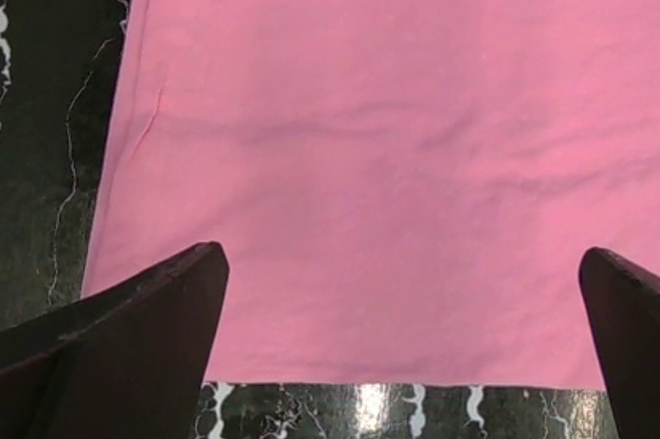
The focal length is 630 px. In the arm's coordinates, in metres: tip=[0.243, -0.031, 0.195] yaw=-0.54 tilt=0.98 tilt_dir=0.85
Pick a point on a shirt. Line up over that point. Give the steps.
Shirt: at (505, 64)
Going straight down, the gripper lands at: (315, 250)
Error right in the image ~ 0.106 m
Error up in the image ~ 0.107 m
Image right, in the arm's axes = (cos(yaw), sin(yaw)) = (cos(-0.54), sin(-0.54)) = (0.858, -0.514)
Image up, in the arm's axes = (-sin(yaw), cos(yaw)) = (0.514, 0.858)
Move = error right * image right + error up * image up = 0.106 * (0.858, -0.514) + 0.107 * (0.514, 0.858) = (0.146, 0.037) m
Target = tip + move = (0.243, -0.031) + (0.146, 0.037) = (0.389, 0.006) m
Length of the move = sqrt(0.146**2 + 0.037**2) = 0.151 m
Lined up already (within 0.02 m)? 0.151 >= 0.02, so no
